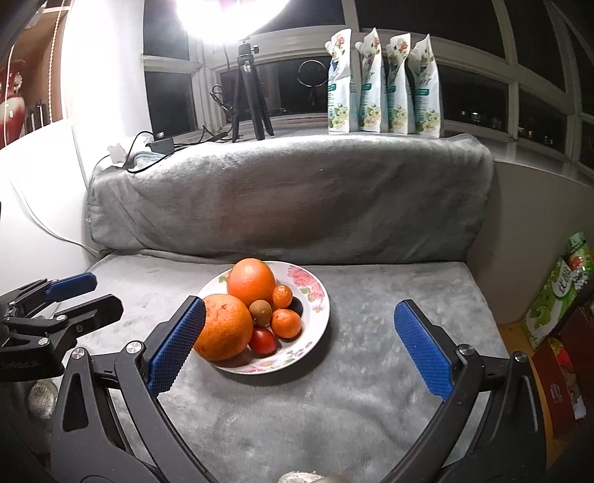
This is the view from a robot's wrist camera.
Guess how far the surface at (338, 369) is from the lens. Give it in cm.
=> ~21.3 cm
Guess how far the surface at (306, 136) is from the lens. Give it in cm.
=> ~30.7 cm
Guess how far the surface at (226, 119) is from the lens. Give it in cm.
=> ~103.8 cm
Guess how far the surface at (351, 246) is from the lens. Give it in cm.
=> ~34.7 cm
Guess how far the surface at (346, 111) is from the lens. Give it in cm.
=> ~39.9 cm
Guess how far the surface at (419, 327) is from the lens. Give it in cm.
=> ~8.4 cm
